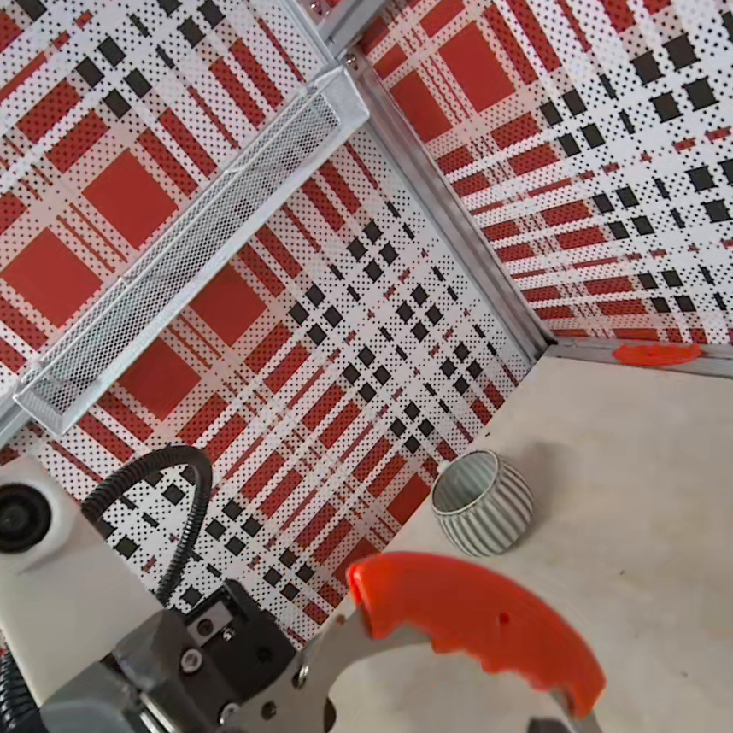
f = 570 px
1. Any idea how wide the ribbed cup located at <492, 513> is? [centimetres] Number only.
9.3
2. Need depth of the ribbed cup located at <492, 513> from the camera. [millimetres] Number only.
572
